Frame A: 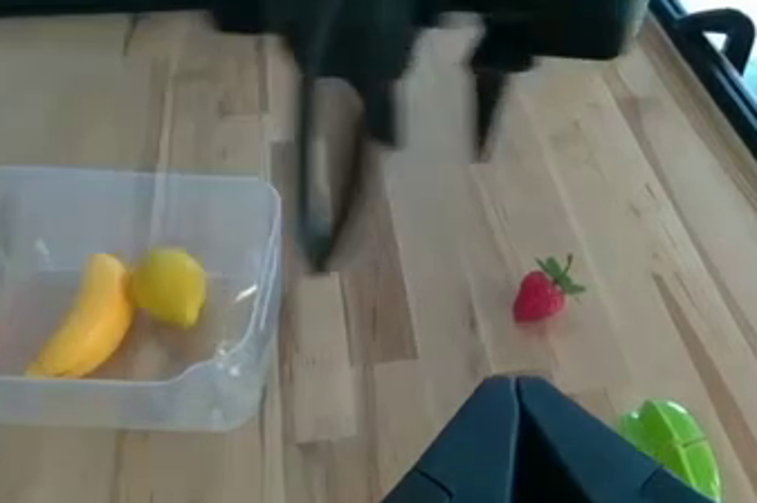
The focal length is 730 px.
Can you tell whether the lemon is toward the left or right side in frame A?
Left

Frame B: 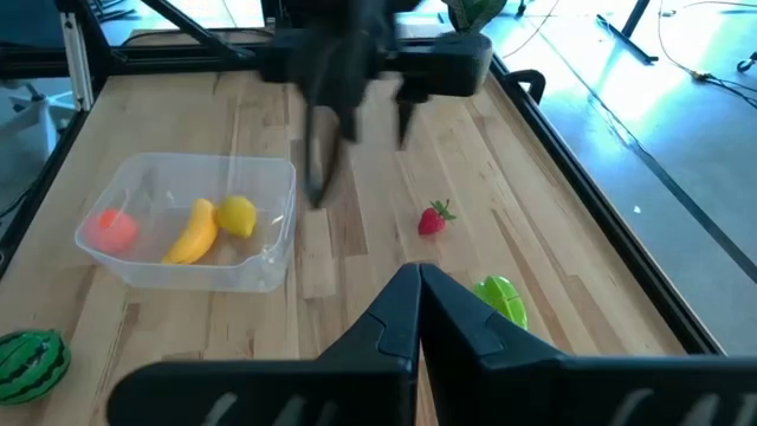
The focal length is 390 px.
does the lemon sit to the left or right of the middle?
Left

